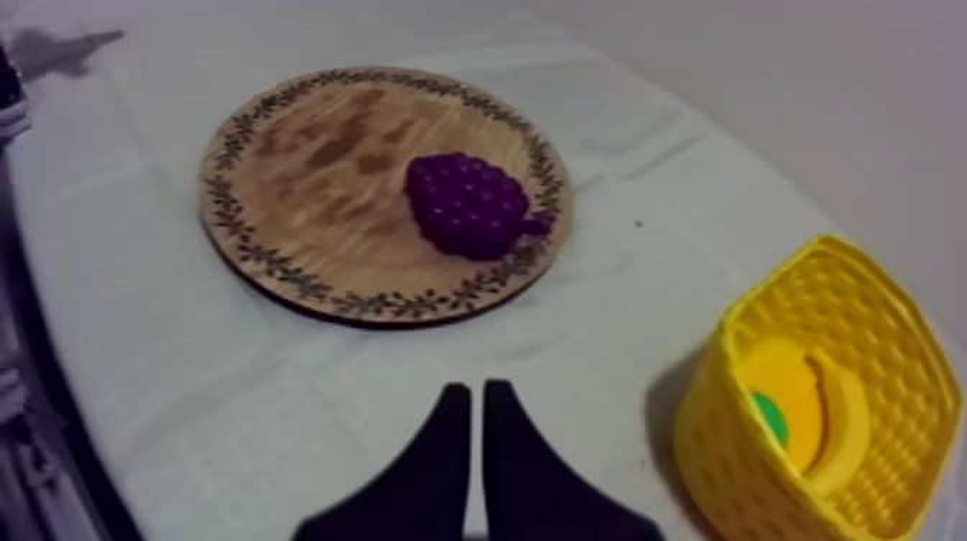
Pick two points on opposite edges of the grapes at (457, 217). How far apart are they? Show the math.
Actual size ≈ 7.1 cm
Edge pixels: (431, 242), (505, 174)
Size in the image = √((505 − 431)² + (242 − 174)²) = 100 px
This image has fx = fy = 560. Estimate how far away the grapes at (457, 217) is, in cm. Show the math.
Distance = focal length × actual size ÷ size in the image = 560 × 7.1 ÷ 100 = 39.8 cm
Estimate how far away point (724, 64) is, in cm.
59.5
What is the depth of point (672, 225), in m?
0.482
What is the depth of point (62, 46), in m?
0.459
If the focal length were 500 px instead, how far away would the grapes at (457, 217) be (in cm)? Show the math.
Distance = focal length × actual size ÷ size in the image = 500 × 7.1 ÷ 100 = 35.5 cm
